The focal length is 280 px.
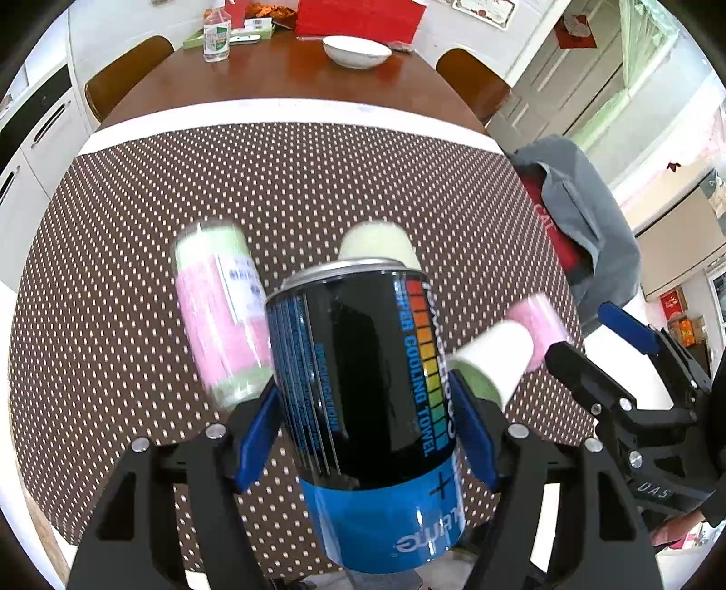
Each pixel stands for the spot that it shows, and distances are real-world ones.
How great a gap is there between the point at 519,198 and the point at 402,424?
465mm

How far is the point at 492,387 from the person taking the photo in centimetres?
18.3

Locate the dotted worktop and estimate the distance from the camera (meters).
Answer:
(363, 181), 0.312 meters

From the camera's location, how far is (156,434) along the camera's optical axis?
0.16 m

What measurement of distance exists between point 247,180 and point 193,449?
0.964ft

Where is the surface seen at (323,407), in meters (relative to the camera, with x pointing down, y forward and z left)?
(0.028, 0.072, 0.011)

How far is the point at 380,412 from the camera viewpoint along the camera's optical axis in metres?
0.07

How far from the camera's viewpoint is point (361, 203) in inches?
11.77

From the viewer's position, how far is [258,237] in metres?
0.25

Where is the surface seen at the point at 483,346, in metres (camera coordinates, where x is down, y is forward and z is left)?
(0.034, 0.210, -0.096)

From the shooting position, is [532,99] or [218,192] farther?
[532,99]

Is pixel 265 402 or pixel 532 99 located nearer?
pixel 265 402

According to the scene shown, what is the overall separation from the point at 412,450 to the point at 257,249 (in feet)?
0.76

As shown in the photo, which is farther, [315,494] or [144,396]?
[144,396]

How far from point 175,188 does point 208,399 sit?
23.8 centimetres

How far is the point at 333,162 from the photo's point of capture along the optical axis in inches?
12.37

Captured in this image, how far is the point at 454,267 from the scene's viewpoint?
29.8 cm

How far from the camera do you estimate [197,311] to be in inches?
6.25
